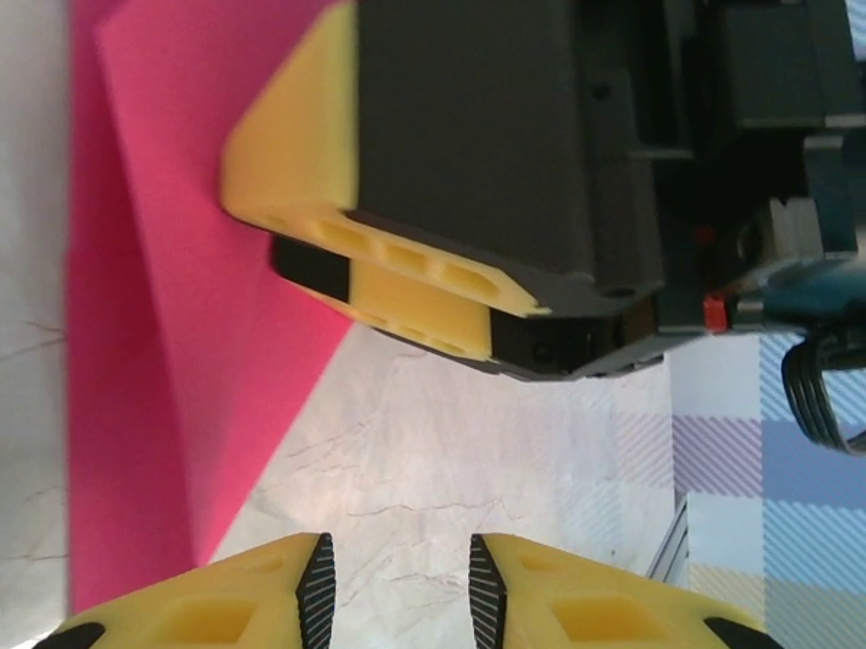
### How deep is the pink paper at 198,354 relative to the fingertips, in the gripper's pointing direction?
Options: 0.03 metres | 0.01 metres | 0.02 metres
0.03 metres

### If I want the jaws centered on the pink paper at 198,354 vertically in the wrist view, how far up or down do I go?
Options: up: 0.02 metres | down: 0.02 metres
up: 0.02 metres

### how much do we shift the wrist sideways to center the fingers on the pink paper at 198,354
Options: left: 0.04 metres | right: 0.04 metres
left: 0.04 metres

